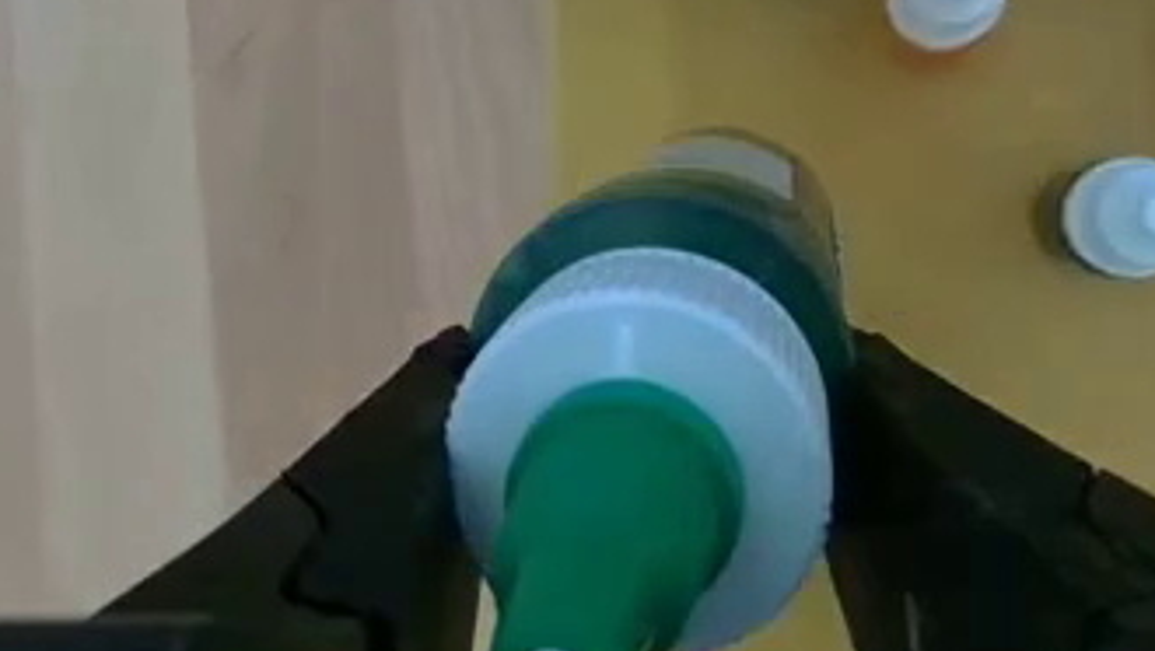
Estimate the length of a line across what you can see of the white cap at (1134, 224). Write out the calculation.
Real span ≈ 1.7 cm
Opposite edges: (1134, 159), (1134, 278)
Span in the image = 278 - 159 = 119 px
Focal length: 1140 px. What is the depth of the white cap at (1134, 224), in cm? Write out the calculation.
Depth = focal length * real span / span in the image = 1140 * 1.7 / 119 = 16.3 cm
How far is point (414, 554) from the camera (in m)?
0.069
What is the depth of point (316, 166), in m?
0.238
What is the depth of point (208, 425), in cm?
24.3
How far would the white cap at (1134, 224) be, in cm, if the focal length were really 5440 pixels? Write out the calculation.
Depth = focal length * real span / span in the image = 5440 * 1.7 / 119 = 77.7 cm
